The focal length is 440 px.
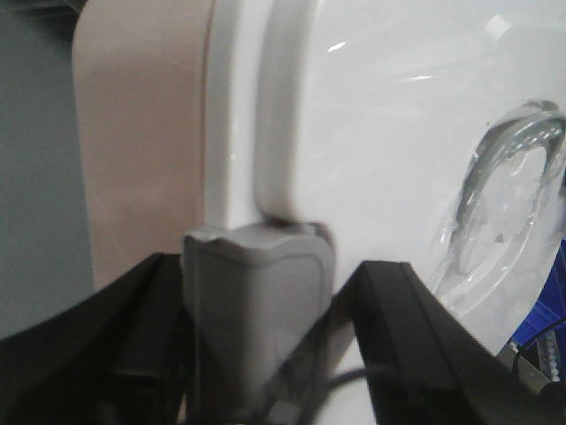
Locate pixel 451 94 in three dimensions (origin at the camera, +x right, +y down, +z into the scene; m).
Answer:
(0.049, -0.027, 0.121)

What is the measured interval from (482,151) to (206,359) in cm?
12.2

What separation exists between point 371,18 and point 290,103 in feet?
0.084

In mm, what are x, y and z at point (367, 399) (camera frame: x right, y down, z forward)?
(39, 85, 181)

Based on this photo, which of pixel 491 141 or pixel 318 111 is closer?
pixel 318 111

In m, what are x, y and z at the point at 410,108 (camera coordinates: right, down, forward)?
(0.036, -0.022, 0.115)

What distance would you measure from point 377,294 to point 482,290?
0.167 m

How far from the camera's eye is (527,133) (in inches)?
6.87

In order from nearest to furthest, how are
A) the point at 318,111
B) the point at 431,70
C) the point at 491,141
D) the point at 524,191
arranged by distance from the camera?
1. the point at 318,111
2. the point at 431,70
3. the point at 491,141
4. the point at 524,191

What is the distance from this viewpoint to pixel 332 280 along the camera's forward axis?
0.104 metres

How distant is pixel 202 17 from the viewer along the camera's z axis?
0.084 meters

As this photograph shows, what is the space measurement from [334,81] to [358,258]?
0.049 m

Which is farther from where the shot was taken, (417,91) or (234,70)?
(417,91)

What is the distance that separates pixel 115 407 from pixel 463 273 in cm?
16.7

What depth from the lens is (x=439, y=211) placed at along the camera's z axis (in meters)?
0.152

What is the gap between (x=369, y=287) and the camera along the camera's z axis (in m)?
0.098

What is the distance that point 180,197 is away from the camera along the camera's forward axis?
0.101 m

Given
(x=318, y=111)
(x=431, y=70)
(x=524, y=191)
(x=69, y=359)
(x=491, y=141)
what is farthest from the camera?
(x=524, y=191)

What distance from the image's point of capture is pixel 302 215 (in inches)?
3.85

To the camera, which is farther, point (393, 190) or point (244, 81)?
point (393, 190)

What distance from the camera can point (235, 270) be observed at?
0.086 m

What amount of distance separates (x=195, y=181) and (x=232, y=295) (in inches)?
1.01

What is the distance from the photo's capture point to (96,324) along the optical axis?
7.6cm
